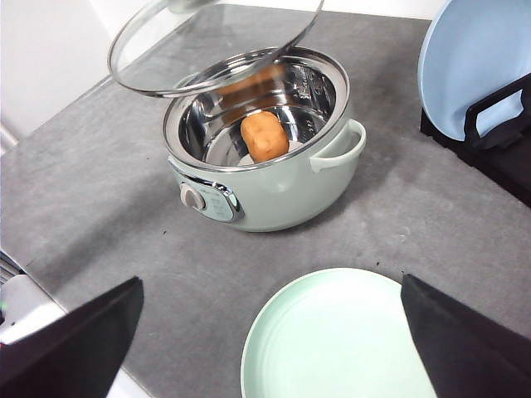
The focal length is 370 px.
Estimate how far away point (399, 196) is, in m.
0.489
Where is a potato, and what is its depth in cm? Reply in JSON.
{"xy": [264, 137], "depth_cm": 47.8}
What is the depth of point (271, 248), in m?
0.483
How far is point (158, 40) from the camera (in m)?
0.955
